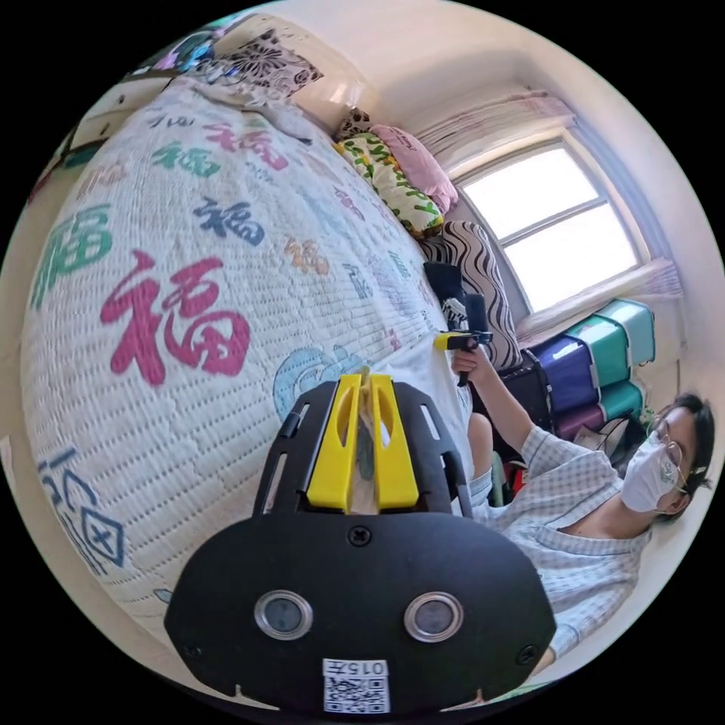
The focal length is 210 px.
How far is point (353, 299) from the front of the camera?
0.943ft

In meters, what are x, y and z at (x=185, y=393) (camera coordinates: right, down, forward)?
(-0.110, 0.014, 0.102)

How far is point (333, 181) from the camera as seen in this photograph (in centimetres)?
47.4

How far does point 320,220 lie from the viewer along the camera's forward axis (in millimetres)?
308

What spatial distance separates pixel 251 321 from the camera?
16.1cm

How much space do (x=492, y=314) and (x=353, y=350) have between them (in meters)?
1.152

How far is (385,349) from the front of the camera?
1.040 feet

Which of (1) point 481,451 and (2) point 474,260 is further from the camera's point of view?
(2) point 474,260

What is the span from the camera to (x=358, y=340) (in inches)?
10.77

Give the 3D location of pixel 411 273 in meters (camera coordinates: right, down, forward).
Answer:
(0.148, -0.311, 0.635)

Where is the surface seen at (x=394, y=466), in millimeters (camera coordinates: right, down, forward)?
(10, 34, 71)

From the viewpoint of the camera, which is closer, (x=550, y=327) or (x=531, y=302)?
(x=550, y=327)

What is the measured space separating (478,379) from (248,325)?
1.526 ft

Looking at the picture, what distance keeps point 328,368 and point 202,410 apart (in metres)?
0.128

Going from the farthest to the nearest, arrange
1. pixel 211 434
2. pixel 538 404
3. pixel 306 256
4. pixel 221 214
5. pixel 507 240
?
pixel 507 240 > pixel 538 404 > pixel 306 256 > pixel 221 214 > pixel 211 434

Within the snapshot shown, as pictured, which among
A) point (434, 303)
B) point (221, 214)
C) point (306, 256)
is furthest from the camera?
point (434, 303)

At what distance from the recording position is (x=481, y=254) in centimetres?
110.2

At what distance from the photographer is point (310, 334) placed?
21.0 cm

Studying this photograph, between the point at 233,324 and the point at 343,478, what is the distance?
145mm

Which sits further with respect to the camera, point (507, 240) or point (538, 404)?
point (507, 240)

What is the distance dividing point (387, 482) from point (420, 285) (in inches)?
27.63

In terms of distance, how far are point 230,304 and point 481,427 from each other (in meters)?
0.746

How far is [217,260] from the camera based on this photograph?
5.79 inches
